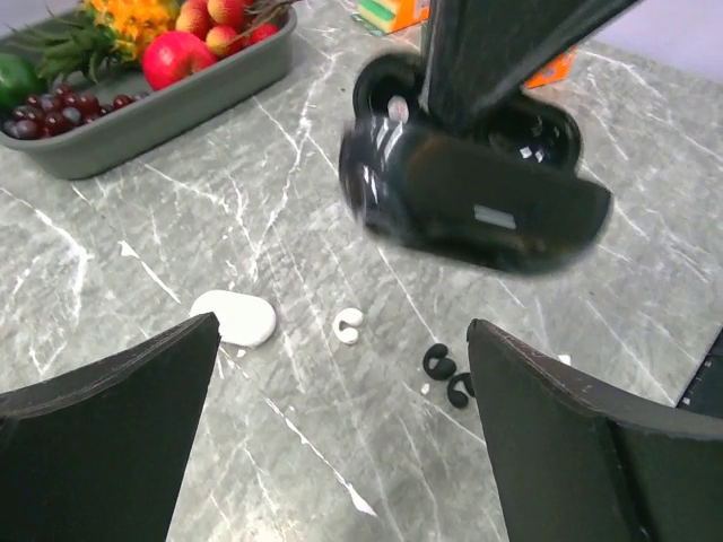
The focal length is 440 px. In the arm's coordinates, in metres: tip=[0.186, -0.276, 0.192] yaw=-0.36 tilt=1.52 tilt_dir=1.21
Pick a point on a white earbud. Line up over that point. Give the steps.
White earbud: pixel (350, 318)
Spot straight below the gripper: (342, 326)
Error right in the picture ≈ -0.008 m
Error up in the picture ≈ 0.101 m
Picture right, in the arm's axes = (cos(yaw), sin(yaw)) = (cos(-0.36), sin(-0.36)) = (0.936, -0.352)
Picture up, in the arm's axes = (-sin(yaw), cos(yaw)) = (0.352, 0.936)
Move = error right × picture right + error up × picture up = -0.008 × (0.936, -0.352) + 0.101 × (0.352, 0.936) = (0.028, 0.097) m
Target = tip + move = (0.186, -0.276) + (0.028, 0.097) = (0.214, -0.179) m
Length of the move = √(0.028² + 0.097²) = 0.101 m
Already lined up (within 0.02 m)? 0.101 ≥ 0.02, so no
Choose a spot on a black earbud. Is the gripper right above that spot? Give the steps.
Black earbud: pixel (445, 367)
Spot straight below the gripper: (342, 326)
Error right in the picture ≈ 0.061 m
Error up in the picture ≈ 0.060 m (as if seen from straight overhead; perspective puts the point's pixel below the landing spot)
Picture right, in the arm's axes = (cos(yaw), sin(yaw)) = (cos(-0.36), sin(-0.36)) = (0.936, -0.352)
Picture up, in the arm's axes = (-sin(yaw), cos(yaw)) = (0.352, 0.936)
Move = error right × picture right + error up × picture up = 0.061 × (0.936, -0.352) + 0.060 × (0.352, 0.936) = (0.078, 0.035) m
Target = tip + move = (0.186, -0.276) + (0.078, 0.035) = (0.264, -0.241) m
Length of the move = √(0.078² + 0.035²) = 0.085 m
Lined up (within 0.02 m)? 0.085 ≥ 0.02, so no
